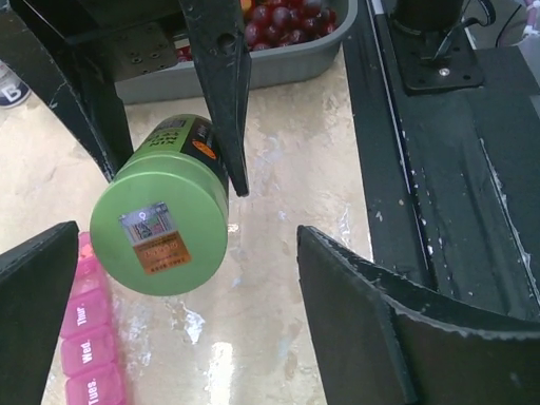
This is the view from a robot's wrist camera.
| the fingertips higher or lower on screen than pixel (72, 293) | higher |
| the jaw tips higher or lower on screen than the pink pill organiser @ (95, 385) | higher |
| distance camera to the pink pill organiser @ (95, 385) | 11.3 in |
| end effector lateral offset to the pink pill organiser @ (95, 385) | left by 2.8 in |
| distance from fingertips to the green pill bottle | 0.4 in |
